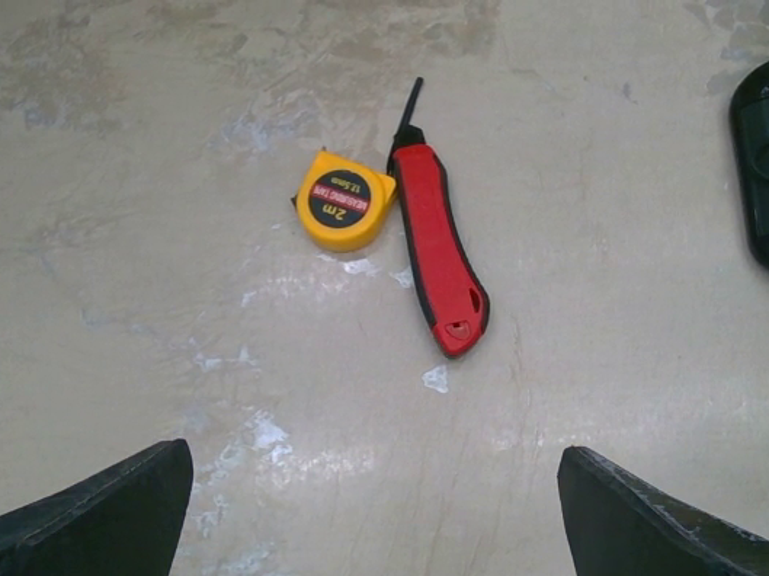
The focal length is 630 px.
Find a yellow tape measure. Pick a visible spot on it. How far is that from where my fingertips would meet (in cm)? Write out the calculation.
Where the fingertips would meet: pixel (373, 456), depth ≈ 14.8 cm
Yellow tape measure: pixel (343, 200), depth ≈ 39.7 cm
Forward = object depth - fingertip depth = 39.7 - 14.8 = 24.9 cm
Right of the fingertips ≈ -3.1 cm
Down from the fingertips ≈ -12.1 cm
Total distance = √(forward² + right² + down²) = √(24.9² + (-3.1)² + (-12.1)²) = 27.9 cm
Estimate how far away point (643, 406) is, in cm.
37.9
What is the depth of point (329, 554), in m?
0.37
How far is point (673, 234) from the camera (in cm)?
39.9
